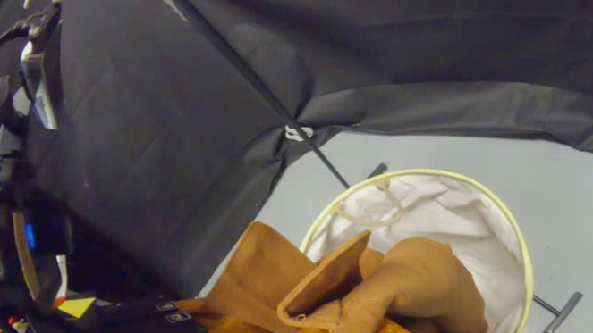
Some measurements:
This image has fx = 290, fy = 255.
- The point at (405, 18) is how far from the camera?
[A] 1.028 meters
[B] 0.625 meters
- B
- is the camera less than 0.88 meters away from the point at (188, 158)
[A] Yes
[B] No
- B
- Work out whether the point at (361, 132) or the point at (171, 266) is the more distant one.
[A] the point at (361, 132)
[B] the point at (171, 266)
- B
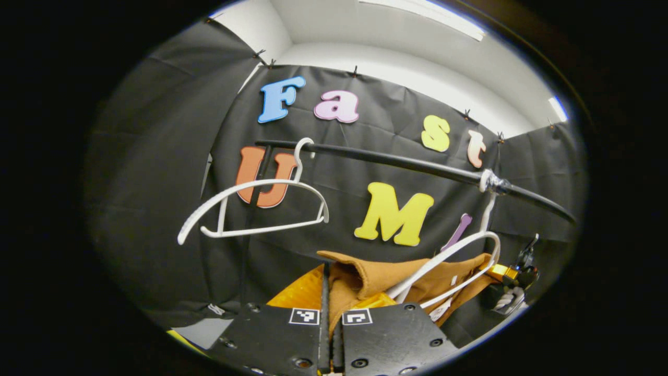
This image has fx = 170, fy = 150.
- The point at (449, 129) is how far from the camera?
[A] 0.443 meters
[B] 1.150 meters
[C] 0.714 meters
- C
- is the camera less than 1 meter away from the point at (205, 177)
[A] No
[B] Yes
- B
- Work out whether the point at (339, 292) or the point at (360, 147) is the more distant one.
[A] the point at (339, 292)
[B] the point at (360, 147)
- B
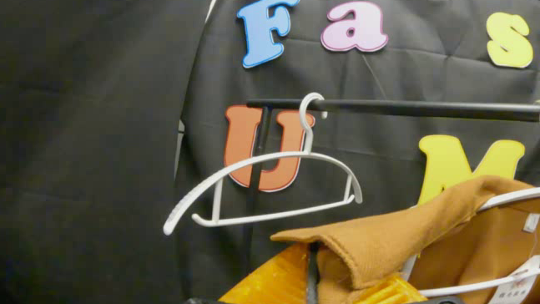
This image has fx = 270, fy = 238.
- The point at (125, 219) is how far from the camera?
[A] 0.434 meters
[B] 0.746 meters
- B
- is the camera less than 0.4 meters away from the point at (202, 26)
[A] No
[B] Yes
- A
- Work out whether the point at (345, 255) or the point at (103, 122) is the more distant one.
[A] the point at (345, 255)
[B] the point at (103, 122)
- B
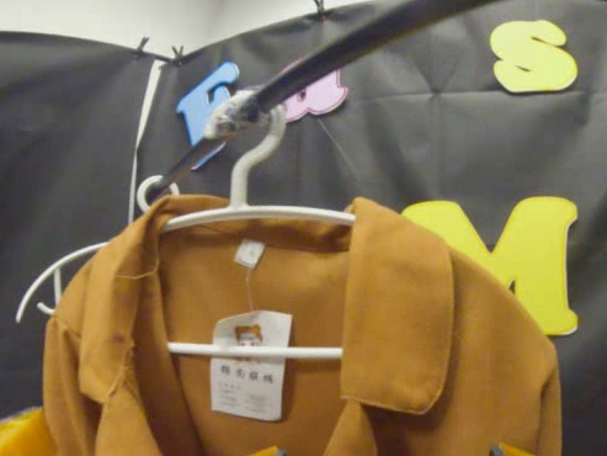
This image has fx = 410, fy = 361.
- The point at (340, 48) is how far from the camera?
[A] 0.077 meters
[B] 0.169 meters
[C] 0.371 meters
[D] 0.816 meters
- B
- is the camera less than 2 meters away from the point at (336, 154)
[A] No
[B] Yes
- B
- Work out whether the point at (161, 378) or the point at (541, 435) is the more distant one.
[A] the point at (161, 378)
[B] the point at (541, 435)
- A
